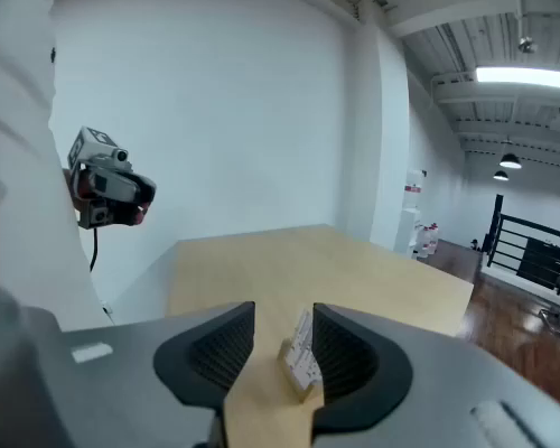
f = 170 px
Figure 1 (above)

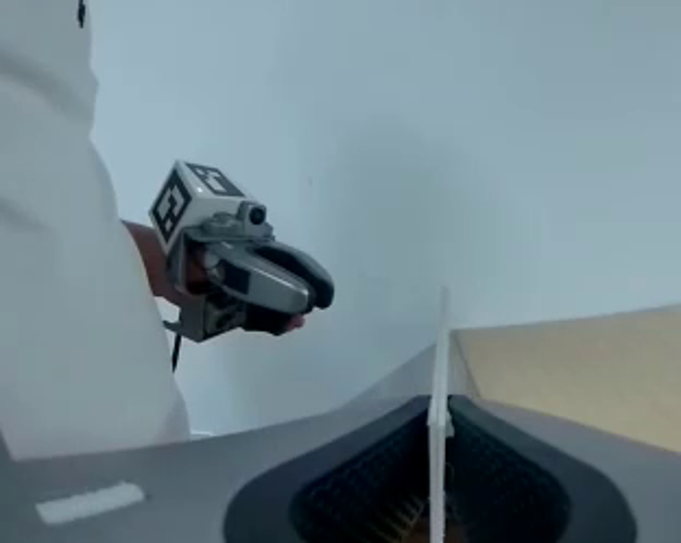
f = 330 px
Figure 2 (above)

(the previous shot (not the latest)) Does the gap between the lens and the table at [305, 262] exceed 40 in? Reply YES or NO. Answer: NO
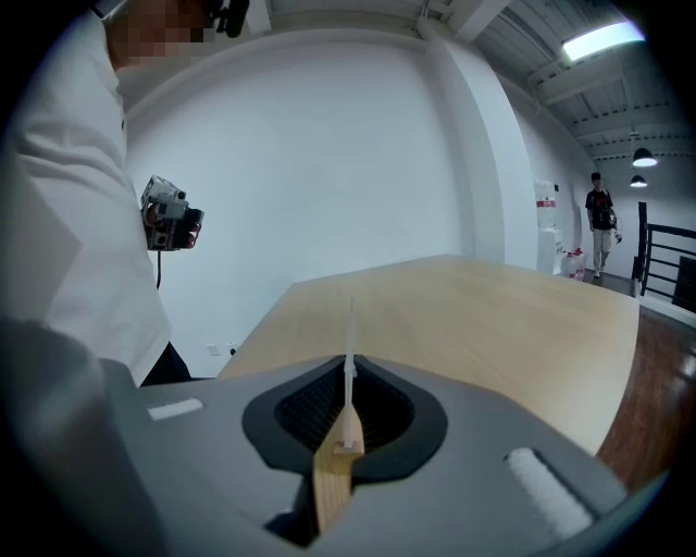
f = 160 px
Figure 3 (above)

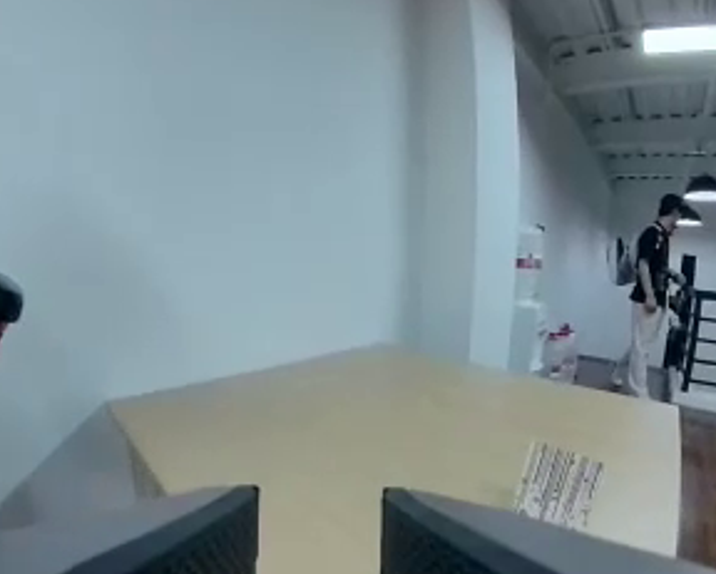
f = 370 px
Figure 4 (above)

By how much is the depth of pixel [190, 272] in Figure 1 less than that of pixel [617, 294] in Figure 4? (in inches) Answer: 164.1 in
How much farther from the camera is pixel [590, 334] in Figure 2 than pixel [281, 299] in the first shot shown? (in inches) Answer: 7.6 in
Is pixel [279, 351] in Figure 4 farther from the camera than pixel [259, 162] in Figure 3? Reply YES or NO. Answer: YES
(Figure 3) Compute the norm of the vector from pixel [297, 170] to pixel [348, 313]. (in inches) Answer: 33.6 in
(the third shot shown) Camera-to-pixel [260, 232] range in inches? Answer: 34.1 in
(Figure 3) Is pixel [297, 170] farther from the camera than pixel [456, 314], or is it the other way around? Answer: pixel [297, 170]
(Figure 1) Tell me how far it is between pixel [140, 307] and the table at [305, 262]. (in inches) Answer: 41.2 in
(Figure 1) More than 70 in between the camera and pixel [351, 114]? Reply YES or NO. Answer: NO
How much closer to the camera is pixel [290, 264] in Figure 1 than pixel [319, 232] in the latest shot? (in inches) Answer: 21.6 in
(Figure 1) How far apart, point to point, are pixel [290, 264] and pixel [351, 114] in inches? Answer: 51.2 in
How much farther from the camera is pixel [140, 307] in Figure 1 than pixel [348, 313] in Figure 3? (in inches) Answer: 15.1 in
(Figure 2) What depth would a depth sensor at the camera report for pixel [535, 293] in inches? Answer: 30.9 in
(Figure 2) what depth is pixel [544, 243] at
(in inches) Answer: 29.4 in
